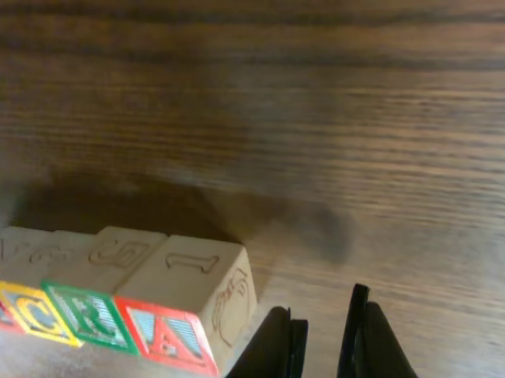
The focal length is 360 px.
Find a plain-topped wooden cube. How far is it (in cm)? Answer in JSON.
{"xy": [15, 281], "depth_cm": 12.3}
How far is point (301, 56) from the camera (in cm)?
8.2
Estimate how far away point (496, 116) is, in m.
0.076
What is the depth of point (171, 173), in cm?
11.3
